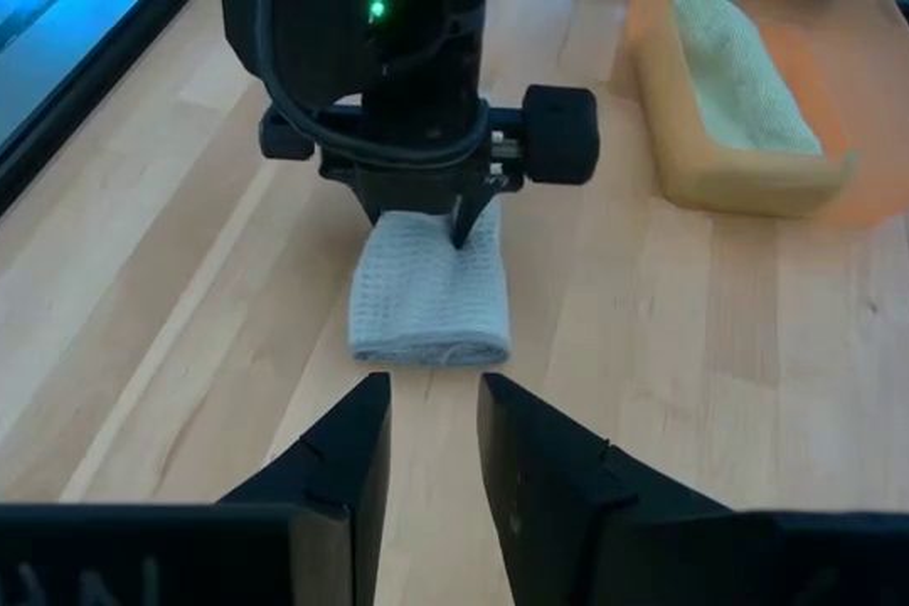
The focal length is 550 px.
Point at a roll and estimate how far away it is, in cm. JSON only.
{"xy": [431, 303], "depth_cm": 33.6}
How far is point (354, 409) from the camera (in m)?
0.09
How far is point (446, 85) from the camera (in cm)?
25.1
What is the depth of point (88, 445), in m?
0.30
